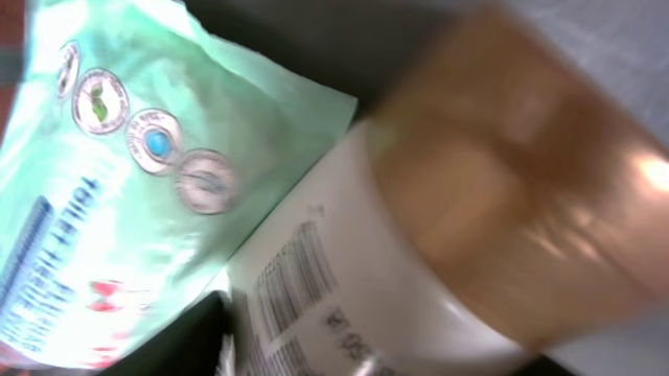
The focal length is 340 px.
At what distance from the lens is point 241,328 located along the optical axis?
82 mm

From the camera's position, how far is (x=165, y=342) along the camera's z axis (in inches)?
2.49

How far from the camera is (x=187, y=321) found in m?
0.070

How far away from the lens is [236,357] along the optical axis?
0.080 metres
